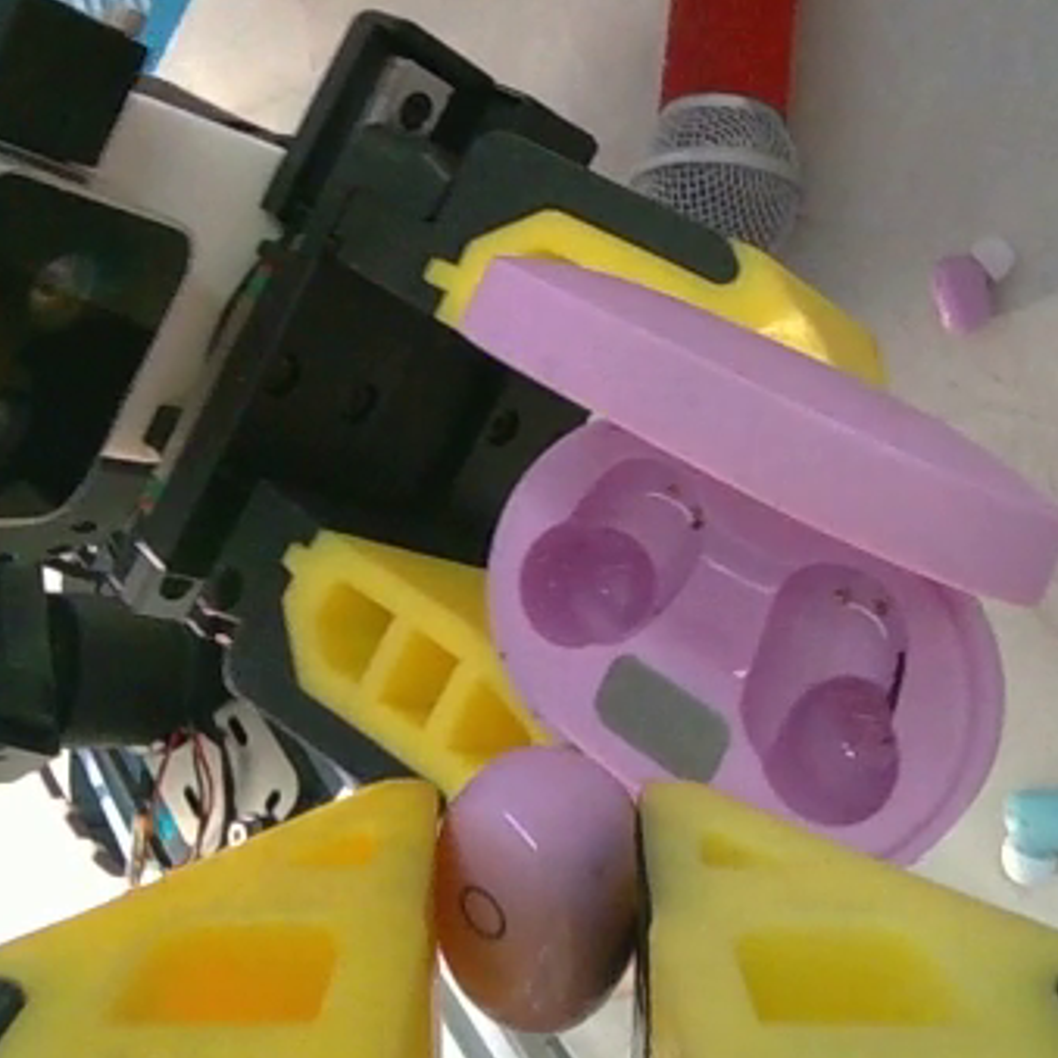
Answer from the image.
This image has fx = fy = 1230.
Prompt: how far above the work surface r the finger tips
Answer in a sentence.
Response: The drop is 0.251 m.

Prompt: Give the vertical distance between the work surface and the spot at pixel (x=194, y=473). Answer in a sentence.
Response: Its height is 0.227 m.

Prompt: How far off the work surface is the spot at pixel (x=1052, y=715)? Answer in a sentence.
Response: Its height is 0.000 m.

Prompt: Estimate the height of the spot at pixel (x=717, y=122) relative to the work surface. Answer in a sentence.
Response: Its height is 0.045 m.

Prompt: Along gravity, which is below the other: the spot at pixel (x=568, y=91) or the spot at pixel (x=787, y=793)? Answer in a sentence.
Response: It's the spot at pixel (x=568, y=91).

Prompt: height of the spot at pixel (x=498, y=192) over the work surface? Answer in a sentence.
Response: Its height is 0.218 m.

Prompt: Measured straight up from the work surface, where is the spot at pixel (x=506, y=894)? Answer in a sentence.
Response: Its height is 0.260 m.

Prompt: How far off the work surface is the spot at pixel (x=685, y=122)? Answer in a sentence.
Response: Its height is 0.047 m.

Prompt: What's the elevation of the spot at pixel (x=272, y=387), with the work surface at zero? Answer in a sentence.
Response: It's 0.220 m up.

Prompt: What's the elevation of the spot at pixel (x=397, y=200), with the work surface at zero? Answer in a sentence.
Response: Its height is 0.222 m.

